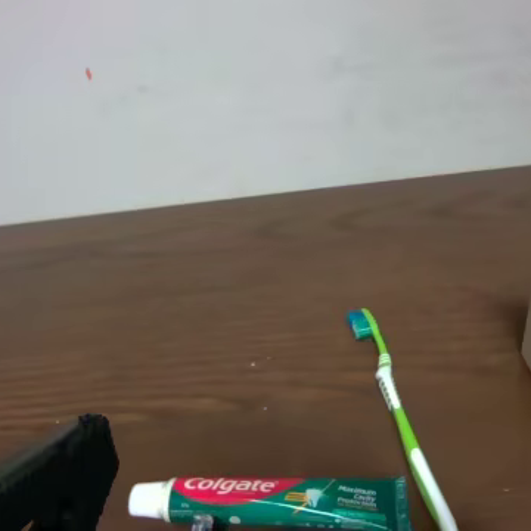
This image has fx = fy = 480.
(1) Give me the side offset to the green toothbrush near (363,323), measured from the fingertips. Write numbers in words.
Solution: right three centimetres
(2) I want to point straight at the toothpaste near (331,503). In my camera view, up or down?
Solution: down
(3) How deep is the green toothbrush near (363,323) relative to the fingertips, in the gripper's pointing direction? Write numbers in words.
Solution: twenty-five centimetres
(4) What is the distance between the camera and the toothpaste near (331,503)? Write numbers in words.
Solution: twenty-four centimetres
